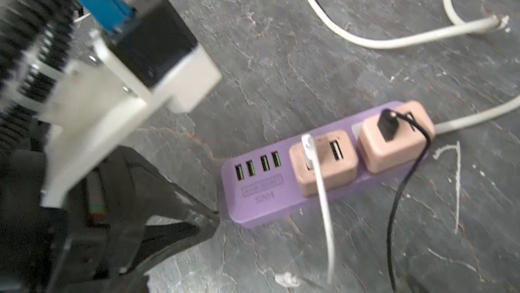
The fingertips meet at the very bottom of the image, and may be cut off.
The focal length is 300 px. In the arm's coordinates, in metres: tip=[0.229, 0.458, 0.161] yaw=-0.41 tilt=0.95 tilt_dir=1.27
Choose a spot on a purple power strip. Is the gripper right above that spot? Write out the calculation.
Purple power strip: at (263, 196)
Spot straight below the gripper: (306, 284)
Error right in the image ≈ -0.028 m
Error up in the image ≈ 0.055 m
Image right, in the arm's axes = (cos(yaw), sin(yaw)) = (cos(-0.41), sin(-0.41)) = (0.917, -0.399)
Image up, in the arm's axes = (-sin(yaw), cos(yaw)) = (0.399, 0.917)
Move = error right × image right + error up × image up = -0.028 × (0.917, -0.399) + 0.055 × (0.399, 0.917) = (-0.004, 0.062) m
New position = tip + move = (0.229, 0.458) + (-0.004, 0.062) = (0.225, 0.520) m
Distance to move = √((-0.004)² + 0.062²) = 0.062 m
Lined up (within 0.02 m)? 0.062 ≥ 0.02, so no
